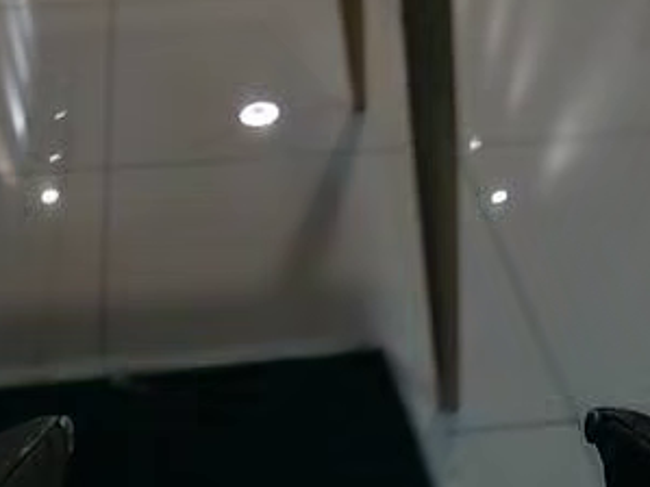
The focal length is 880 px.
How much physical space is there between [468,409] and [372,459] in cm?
13.2

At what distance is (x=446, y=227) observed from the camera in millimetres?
862

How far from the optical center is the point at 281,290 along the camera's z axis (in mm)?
1123

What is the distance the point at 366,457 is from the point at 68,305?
0.422 m

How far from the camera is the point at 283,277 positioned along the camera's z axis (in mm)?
1141

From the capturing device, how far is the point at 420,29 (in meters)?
0.760

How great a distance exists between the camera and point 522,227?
48.73 inches

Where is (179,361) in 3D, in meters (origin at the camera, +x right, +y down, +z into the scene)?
(-0.170, 0.139, 1.020)

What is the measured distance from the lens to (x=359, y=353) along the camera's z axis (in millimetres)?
1047

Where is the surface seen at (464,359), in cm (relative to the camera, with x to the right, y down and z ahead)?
(16.2, 13.8, 104.6)

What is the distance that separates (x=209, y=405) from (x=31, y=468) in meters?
0.900

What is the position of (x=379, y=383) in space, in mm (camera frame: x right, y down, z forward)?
(61, 161, 1012)

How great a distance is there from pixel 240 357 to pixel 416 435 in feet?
0.737

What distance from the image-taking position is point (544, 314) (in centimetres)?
111.0

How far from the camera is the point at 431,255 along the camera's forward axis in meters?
0.881

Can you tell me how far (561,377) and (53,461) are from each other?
988mm

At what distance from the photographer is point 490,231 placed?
122.7 cm
